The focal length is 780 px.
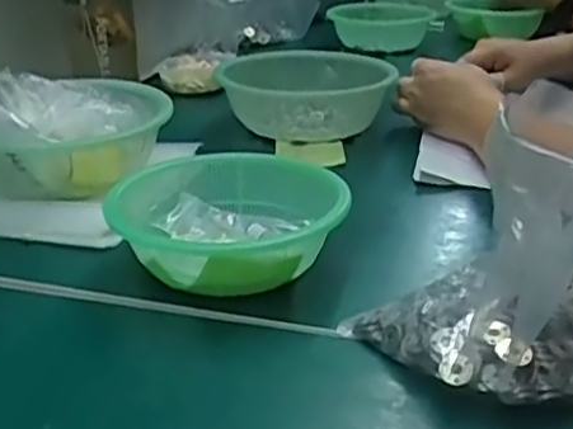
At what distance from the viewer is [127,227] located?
1.589ft

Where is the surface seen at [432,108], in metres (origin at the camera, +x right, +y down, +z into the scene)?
(0.146, -0.106, 0.782)

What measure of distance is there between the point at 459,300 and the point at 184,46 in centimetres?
72.5

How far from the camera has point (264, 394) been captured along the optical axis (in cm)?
42.8

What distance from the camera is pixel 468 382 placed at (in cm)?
38.8

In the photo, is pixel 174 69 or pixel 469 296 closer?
pixel 469 296

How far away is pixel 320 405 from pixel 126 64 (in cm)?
49.3

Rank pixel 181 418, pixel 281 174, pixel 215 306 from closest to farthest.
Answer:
pixel 181 418, pixel 215 306, pixel 281 174

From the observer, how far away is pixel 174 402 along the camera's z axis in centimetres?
41.4

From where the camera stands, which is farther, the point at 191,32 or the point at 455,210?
the point at 191,32

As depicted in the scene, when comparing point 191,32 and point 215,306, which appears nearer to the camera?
point 215,306

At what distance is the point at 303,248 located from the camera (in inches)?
19.23

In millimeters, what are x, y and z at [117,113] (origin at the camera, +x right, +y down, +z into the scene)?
(-151, -90, 693)

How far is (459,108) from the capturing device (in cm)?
75.3

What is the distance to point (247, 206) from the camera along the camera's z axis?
60.6 cm

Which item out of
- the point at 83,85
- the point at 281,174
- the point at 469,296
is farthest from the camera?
the point at 83,85

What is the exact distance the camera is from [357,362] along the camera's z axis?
438 millimetres

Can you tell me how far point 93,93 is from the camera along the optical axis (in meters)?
0.727

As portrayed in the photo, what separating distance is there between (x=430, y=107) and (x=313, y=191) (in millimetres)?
265

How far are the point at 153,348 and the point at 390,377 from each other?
0.143 m

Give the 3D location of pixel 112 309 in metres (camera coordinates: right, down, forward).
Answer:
(-0.112, 0.061, 0.501)

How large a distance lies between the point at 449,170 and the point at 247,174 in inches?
7.32

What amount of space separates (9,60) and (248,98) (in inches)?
8.96
